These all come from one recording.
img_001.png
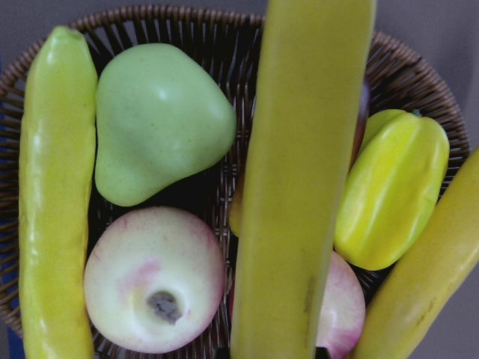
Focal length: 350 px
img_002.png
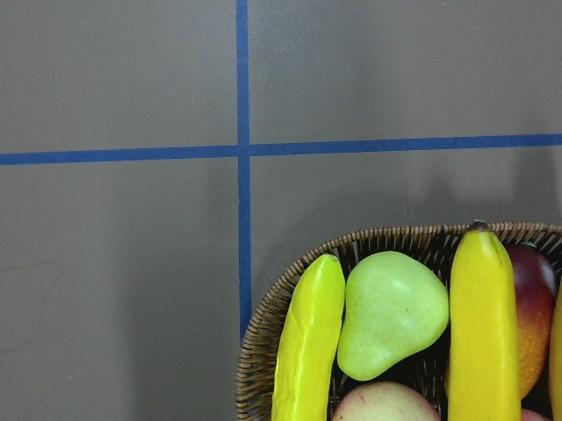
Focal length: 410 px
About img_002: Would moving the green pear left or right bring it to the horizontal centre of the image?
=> Left.
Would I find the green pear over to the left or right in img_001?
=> Left.
